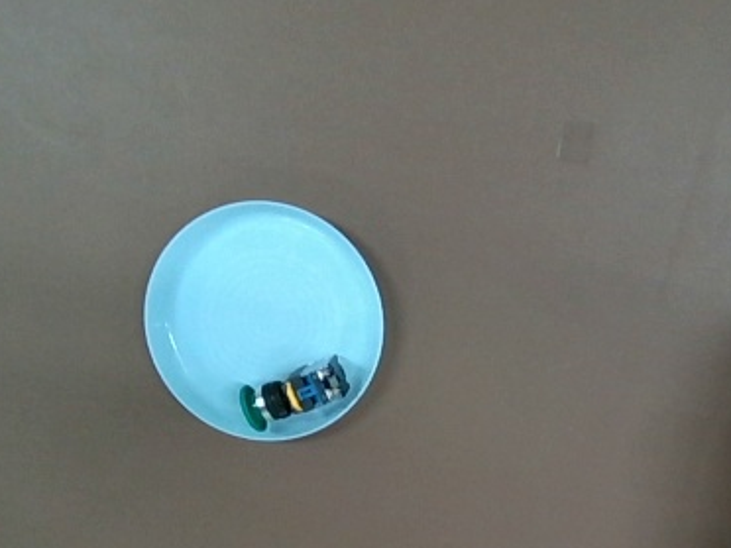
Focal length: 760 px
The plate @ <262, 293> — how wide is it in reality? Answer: ~18.3 cm
